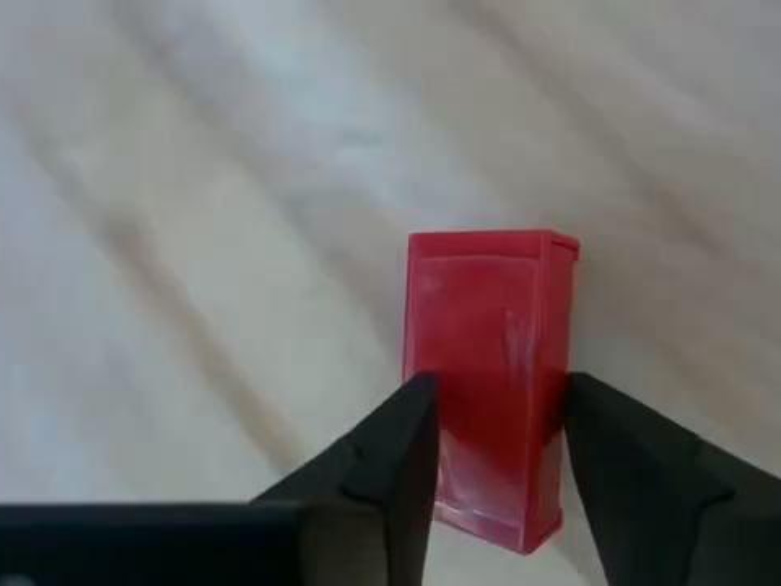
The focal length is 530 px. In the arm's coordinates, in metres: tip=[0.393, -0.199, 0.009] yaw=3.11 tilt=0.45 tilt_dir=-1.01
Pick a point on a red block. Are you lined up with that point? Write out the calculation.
Red block: at (488, 277)
Going straight down, the gripper lands at: (500, 391)
Offset right in the picture ≈ -0.001 m
Offset up in the picture ≈ 0.023 m
Picture right, in the arm's axes = (cos(yaw), sin(yaw)) = (cos(3.11), sin(3.11)) = (-1.000, 0.032)
Picture up, in the arm's axes = (-sin(yaw), cos(yaw)) = (-0.032, -1.000)
Move = offset right × picture right + offset up × picture up = -0.001 × (-1.000, 0.032) + 0.023 × (-0.032, -1.000) = (0.000, -0.023) m
New position = tip + move = (0.393, -0.199) + (0.000, -0.023) = (0.393, -0.222) m
Distance to move = √(0.000² + (-0.023)²) = 0.023 m
Lined up (within 0.02 m)? 0.023 ≥ 0.02, so no
